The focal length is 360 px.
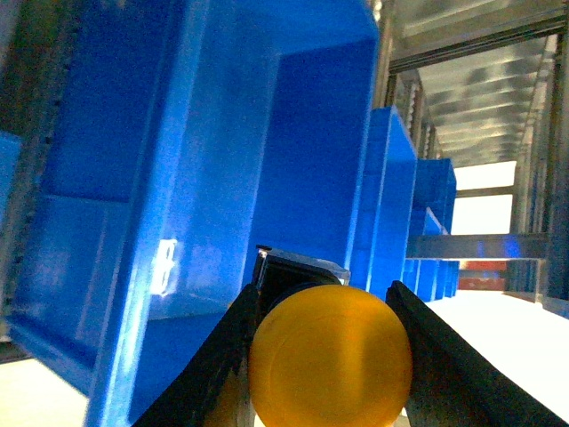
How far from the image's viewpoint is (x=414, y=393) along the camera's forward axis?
75 mm

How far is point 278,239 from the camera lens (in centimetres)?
54.7

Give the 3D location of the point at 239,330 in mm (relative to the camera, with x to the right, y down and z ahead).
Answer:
(-10, 24, 77)

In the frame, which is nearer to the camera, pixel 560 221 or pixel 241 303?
pixel 241 303

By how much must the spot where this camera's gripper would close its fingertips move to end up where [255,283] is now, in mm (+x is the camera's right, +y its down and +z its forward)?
(-18, -2, 7)

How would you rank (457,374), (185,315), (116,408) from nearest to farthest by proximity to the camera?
(457,374), (116,408), (185,315)

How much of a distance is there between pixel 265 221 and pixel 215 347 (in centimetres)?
49.3

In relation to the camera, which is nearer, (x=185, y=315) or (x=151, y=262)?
(x=151, y=262)

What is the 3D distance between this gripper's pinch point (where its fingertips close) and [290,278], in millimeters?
12

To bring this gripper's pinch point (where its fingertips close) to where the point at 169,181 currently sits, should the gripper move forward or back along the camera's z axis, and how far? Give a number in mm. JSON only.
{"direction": "forward", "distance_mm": 111}

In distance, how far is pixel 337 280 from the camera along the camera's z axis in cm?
12.0

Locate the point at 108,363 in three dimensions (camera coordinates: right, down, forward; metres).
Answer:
(-0.094, 0.077, 0.188)

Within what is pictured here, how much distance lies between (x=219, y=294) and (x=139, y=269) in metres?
0.321

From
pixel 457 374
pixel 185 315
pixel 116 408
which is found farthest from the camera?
pixel 185 315

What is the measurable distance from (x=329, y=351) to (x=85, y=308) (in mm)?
210

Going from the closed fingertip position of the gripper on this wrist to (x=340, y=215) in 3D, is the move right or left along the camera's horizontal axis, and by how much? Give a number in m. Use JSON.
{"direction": "right", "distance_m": 0.072}

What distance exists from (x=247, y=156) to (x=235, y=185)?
0.185 feet

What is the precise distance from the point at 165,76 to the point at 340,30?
0.410m

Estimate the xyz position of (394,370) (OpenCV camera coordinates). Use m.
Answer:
(0.024, 0.033, 0.078)

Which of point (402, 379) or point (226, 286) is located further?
point (226, 286)

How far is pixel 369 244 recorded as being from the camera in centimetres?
63.2

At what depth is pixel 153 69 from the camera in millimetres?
223

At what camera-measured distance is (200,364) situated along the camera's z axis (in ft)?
0.221

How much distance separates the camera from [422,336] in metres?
0.075

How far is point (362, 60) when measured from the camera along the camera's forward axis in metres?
0.545

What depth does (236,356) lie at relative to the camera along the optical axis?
7.0 centimetres
